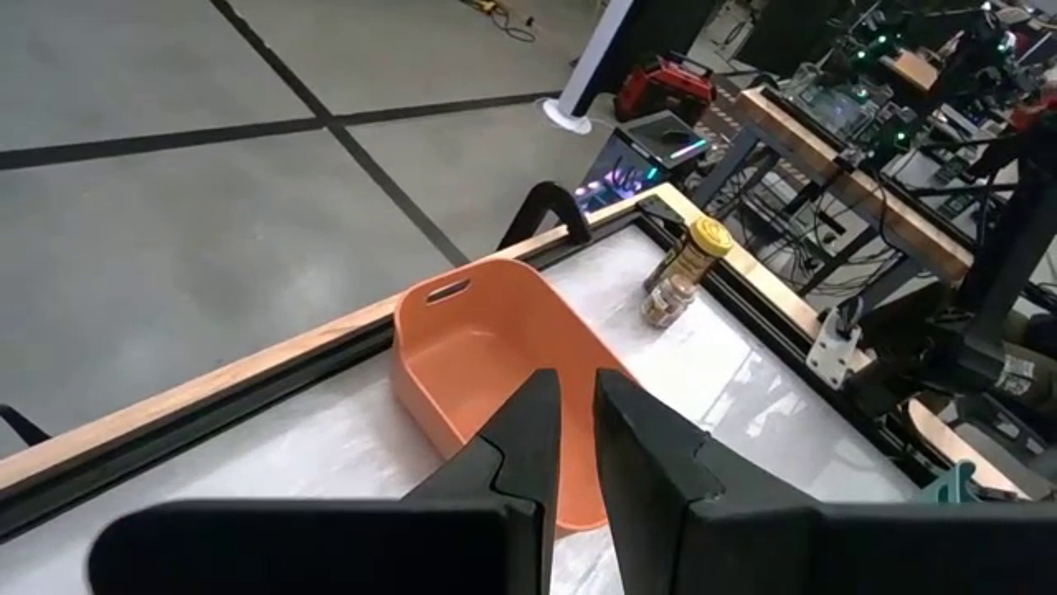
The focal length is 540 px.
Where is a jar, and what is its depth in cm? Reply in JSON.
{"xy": [669, 298], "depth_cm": 59.0}
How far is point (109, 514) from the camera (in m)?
0.290
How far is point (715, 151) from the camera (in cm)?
203.1
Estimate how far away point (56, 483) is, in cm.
28.2
